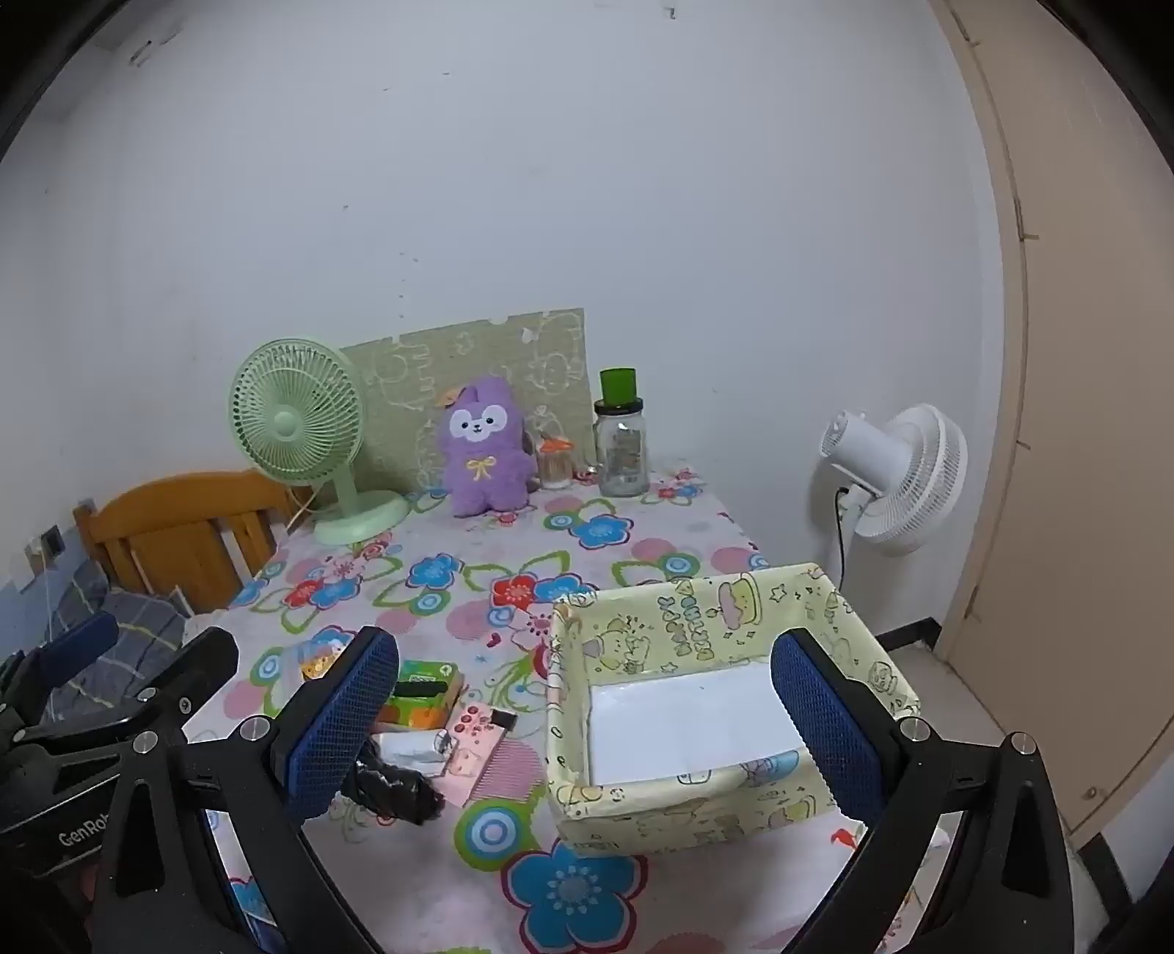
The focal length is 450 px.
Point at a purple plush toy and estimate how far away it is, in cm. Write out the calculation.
Position in the image: (486, 465)
Edge pixels: (442, 452), (522, 439)
Size in the image = √((522 - 442)² + (452 - 439)²) = 81 px
Actual size ≈ 12.7 cm
Distance from the camera = focal length × actual size / size in the image = 450 × 12.7 / 81 = 70.6 cm
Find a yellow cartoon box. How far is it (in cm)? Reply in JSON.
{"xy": [658, 643], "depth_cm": 31.8}
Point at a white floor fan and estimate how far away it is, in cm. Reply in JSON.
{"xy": [907, 468], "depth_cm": 63.1}
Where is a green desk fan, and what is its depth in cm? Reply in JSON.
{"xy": [295, 398], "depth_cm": 49.7}
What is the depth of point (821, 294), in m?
0.707
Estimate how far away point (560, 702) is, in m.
0.222
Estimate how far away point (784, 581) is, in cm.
30.4
